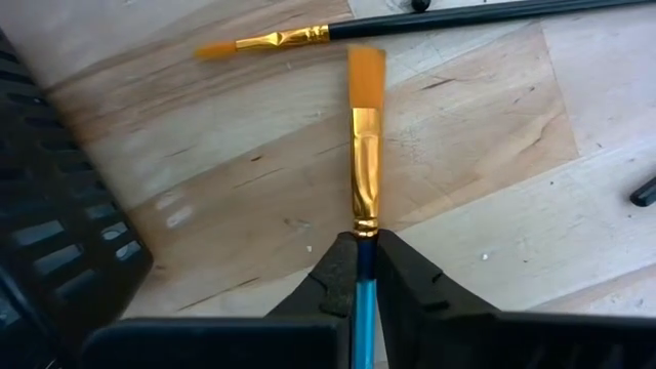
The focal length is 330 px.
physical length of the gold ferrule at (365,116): 4 cm
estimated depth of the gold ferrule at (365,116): 9 cm
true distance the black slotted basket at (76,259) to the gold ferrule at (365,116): 8 cm
